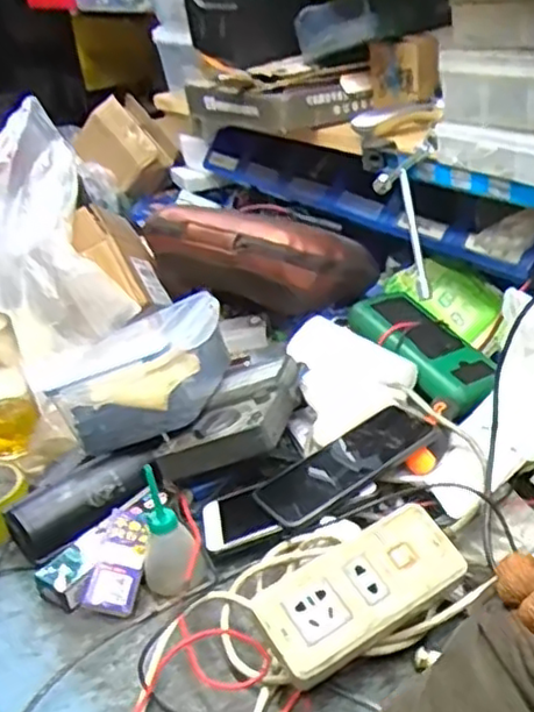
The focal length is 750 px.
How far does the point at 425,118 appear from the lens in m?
0.860

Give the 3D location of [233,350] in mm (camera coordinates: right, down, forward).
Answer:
(-40, -5, 975)

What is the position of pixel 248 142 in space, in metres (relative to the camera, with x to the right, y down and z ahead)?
(-0.026, -0.351, 1.288)

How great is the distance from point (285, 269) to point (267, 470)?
10.56 inches

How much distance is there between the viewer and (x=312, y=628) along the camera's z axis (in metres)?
0.500

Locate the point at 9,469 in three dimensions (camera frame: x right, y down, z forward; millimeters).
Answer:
(-246, 112, 759)

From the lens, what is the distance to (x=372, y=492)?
2.108 feet

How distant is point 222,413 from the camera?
0.735 meters

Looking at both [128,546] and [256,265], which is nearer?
[128,546]

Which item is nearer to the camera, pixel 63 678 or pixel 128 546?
pixel 63 678

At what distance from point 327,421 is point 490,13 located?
0.407m

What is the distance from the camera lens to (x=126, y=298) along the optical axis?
36.28 inches

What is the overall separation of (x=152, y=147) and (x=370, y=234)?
0.540 m

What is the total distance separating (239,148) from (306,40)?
13.46 inches

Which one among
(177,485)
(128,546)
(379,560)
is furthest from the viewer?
(177,485)

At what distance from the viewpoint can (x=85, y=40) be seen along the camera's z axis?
159.6cm

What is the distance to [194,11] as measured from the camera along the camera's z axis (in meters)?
0.990

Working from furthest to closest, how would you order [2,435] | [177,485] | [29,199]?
[29,199]
[2,435]
[177,485]

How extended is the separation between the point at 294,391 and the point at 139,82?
1.274 meters

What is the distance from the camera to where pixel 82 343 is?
94.0 cm

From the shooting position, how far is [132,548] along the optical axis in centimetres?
64.0

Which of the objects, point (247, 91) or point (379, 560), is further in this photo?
point (247, 91)

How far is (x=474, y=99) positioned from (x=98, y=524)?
0.525m
